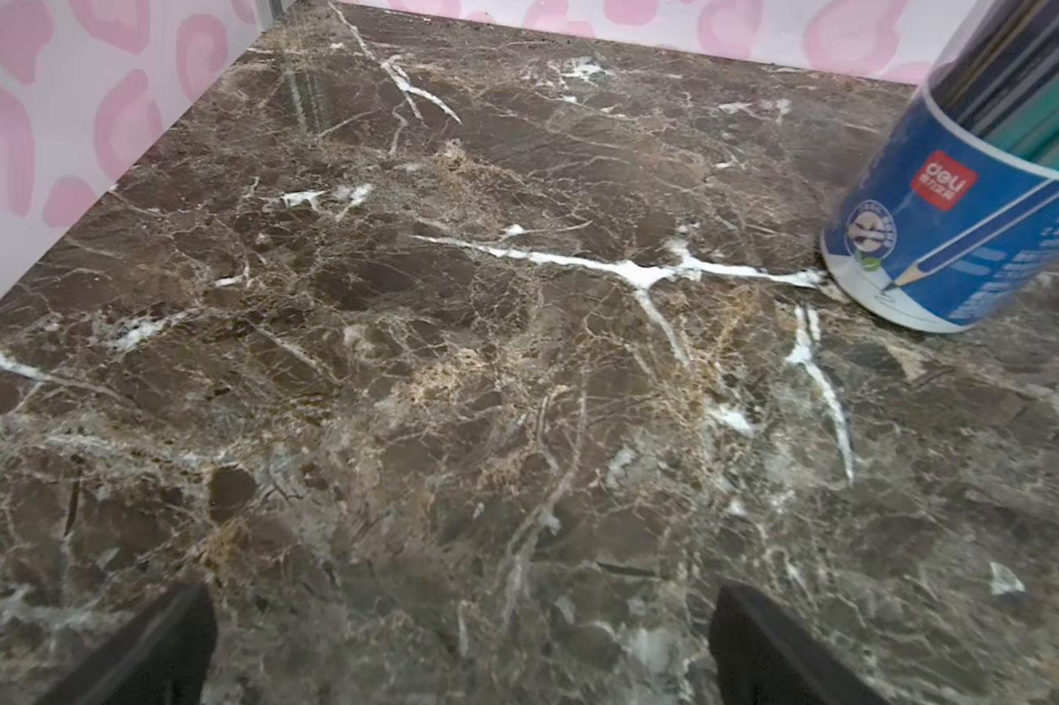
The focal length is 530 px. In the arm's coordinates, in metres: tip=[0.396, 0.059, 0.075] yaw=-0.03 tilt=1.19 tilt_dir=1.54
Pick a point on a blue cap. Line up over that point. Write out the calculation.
Blue cap: pixel (997, 169)
Going straight down, the gripper lands at: (460, 679)
Error right in the picture ≈ 0.170 m
Error up in the picture ≈ 0.116 m
Picture right, in the arm's axes = (cos(yaw), sin(yaw)) = (cos(-0.03), sin(-0.03)) = (1.000, -0.030)
Picture up, in the arm's axes = (-sin(yaw), cos(yaw)) = (0.030, 1.000)
Move = error right × picture right + error up × picture up = 0.170 × (1.000, -0.030) + 0.116 × (0.030, 1.000) = (0.173, 0.111) m
Goal = tip + move = (0.396, 0.059) + (0.173, 0.111) = (0.569, 0.170) m
Distance to move = √(0.173² + 0.111²) = 0.206 m
Lined up already (within 0.02 m)? 0.206 ≥ 0.02, so no
